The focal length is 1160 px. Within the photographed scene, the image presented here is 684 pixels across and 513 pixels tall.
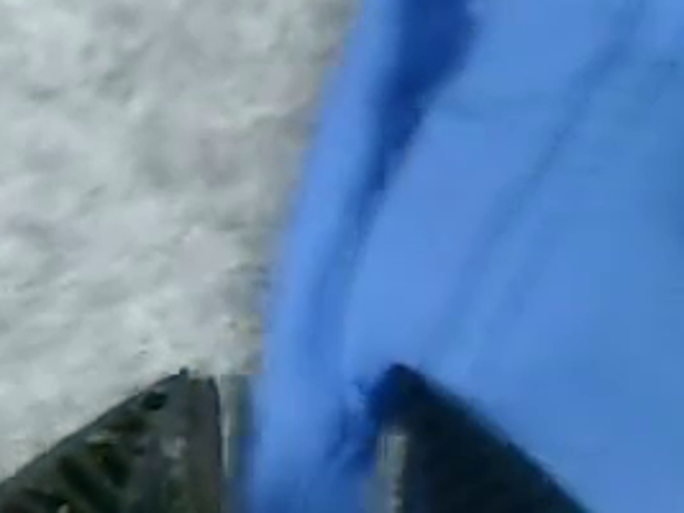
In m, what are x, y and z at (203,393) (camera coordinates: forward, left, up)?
(0.121, 0.014, -0.014)

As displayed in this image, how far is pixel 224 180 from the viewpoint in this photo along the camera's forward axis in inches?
4.41

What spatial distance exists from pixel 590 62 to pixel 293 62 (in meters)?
0.028

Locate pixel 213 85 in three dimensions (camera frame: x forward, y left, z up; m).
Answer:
(0.108, 0.012, 0.016)

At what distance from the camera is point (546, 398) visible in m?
0.126

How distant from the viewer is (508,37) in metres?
0.107

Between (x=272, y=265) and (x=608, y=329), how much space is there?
0.118 feet

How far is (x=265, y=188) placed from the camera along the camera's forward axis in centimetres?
11.3

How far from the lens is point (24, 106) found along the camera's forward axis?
0.352 ft

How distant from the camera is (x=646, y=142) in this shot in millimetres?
114

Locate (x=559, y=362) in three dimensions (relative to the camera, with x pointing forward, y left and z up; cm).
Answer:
(12.4, -2.3, -1.1)

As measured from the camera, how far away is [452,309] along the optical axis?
0.393 ft

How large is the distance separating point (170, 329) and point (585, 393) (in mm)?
45

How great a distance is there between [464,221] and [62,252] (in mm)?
40

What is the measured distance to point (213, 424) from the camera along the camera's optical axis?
0.398ft

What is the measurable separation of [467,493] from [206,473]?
29 mm

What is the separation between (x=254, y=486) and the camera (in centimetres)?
12.0

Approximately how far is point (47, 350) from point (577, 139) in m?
0.057
